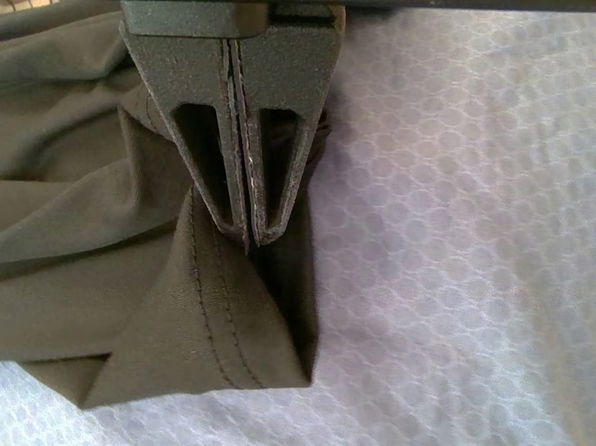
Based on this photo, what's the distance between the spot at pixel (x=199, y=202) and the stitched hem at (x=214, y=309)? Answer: 0.03 meters
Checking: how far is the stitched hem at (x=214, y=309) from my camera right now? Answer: 0.11 meters
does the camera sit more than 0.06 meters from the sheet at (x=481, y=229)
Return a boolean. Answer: true
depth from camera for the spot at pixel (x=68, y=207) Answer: 0.15 meters
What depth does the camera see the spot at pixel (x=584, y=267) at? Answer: 0.13 meters
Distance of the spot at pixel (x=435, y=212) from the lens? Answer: 0.13 meters
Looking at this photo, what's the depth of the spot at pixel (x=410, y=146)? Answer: 0.13 meters
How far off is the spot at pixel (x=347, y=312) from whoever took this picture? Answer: 0.13 meters
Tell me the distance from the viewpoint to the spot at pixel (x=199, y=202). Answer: 0.12 meters
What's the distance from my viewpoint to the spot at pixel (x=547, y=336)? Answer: 0.12 meters
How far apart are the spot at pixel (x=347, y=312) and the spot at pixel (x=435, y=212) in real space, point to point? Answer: 0.04 meters
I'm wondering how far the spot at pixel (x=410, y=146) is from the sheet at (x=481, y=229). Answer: 0.03 meters
